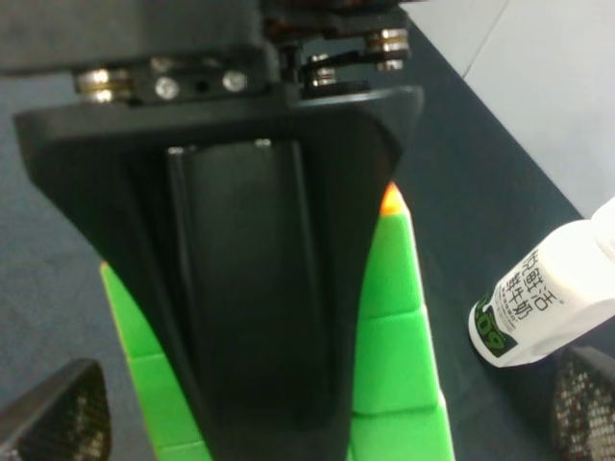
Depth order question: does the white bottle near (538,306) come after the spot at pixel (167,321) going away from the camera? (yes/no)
Yes
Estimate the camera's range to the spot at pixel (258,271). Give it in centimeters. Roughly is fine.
About 9 centimeters from the camera.
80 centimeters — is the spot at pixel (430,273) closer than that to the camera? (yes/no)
Yes
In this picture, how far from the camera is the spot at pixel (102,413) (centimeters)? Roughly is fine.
Its depth is about 10 centimeters.
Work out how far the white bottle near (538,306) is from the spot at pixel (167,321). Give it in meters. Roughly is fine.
Looks like 0.29 meters.
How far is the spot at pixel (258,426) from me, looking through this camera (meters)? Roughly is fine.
0.10 meters from the camera.
